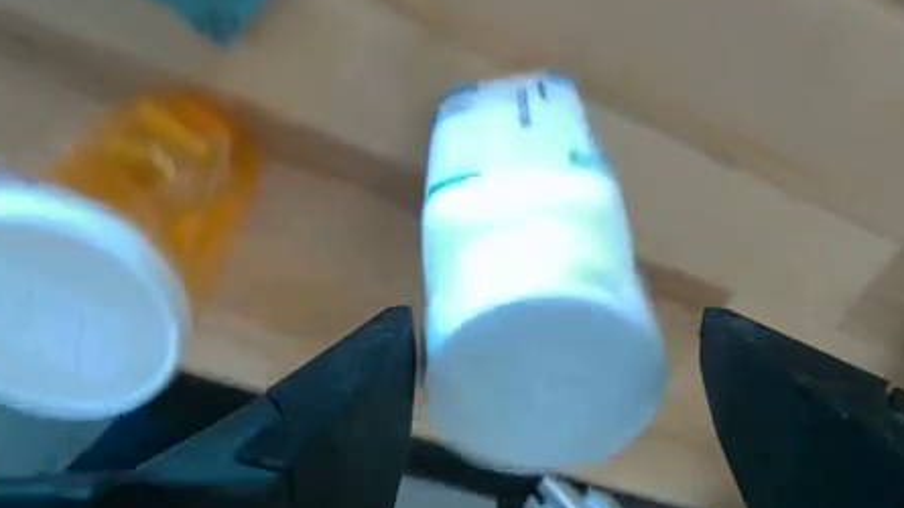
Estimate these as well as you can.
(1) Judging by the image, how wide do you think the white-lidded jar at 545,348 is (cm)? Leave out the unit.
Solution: 3.6
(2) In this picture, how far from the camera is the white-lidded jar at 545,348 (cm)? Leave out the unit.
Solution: 10.2
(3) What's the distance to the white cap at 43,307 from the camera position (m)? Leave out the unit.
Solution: 0.113
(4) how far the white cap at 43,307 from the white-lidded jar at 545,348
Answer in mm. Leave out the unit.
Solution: 87
